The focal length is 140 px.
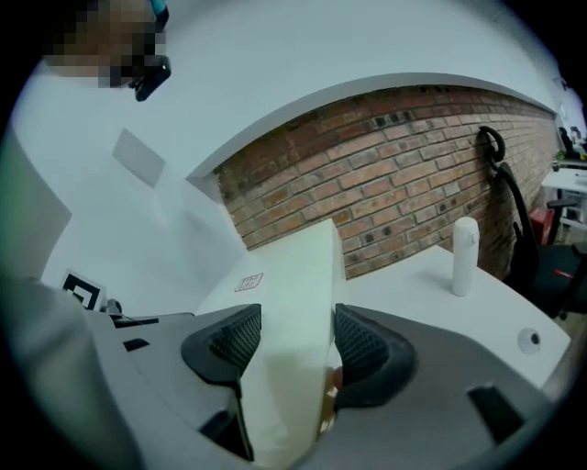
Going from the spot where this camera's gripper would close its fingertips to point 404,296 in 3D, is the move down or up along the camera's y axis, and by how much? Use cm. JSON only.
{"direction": "down", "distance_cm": 15.1}

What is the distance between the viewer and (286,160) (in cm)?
51.5

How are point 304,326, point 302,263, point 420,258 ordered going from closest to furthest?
point 304,326 < point 302,263 < point 420,258

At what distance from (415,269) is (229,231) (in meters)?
0.802

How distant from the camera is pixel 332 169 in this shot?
495 mm

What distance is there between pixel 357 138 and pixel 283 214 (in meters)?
0.428

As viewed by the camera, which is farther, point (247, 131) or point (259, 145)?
point (259, 145)

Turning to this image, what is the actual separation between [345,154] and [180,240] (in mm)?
676

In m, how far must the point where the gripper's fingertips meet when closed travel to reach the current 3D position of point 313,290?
0.025

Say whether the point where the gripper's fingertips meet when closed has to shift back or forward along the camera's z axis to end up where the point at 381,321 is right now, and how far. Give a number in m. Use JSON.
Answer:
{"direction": "back", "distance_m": 0.044}

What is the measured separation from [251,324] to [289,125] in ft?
2.125

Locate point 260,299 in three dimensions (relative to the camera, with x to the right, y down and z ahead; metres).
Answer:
(-0.034, 0.063, 0.130)

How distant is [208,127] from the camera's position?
356mm

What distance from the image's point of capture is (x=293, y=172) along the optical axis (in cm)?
52.3

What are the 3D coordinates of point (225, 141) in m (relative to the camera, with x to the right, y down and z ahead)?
(-0.232, -0.314, 0.379)

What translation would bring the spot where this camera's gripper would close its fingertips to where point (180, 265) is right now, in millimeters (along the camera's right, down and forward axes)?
(-367, 42, 265)

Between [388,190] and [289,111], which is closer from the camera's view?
[289,111]

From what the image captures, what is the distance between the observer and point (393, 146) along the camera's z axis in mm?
426

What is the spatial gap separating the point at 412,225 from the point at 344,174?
0.359m

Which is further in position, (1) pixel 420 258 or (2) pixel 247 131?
(1) pixel 420 258

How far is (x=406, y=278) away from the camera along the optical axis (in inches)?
16.96

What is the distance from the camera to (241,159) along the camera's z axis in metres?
0.542

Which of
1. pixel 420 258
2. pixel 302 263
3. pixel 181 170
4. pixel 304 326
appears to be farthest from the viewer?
pixel 420 258

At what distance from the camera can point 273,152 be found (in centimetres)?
51.6

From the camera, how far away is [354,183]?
492 millimetres

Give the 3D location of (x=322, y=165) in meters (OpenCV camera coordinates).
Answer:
(0.106, -0.276, 0.500)

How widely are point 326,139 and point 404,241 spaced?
0.535m
